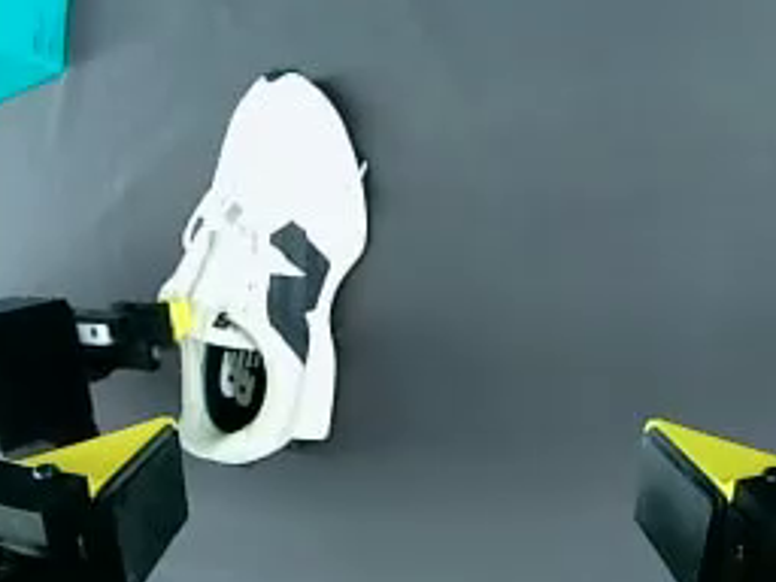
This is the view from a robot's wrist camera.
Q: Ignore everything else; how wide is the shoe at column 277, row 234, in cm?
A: 11.7 centimetres
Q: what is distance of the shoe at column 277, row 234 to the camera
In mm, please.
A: 432 millimetres
